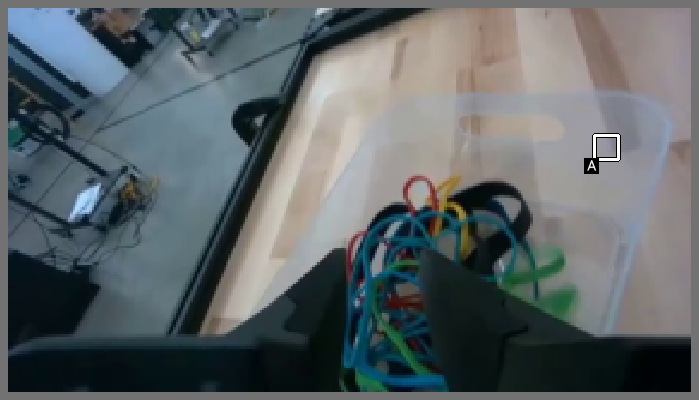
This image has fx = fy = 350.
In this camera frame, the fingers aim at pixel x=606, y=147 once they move up.
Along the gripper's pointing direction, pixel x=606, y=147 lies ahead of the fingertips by 4.8 inches.
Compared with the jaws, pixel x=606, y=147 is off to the right.
